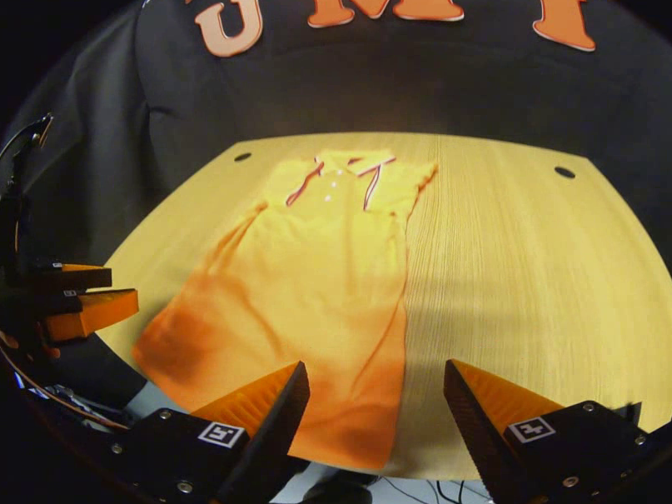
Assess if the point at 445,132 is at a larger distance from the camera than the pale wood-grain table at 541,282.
yes
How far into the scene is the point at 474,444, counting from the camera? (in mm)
I'd estimate 72 mm.
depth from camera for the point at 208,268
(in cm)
About 34.2 cm.
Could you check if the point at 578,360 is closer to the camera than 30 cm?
yes
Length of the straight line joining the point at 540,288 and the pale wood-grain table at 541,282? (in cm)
It's about 1.0 cm.
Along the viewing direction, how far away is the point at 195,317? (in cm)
Around 27.6 cm.
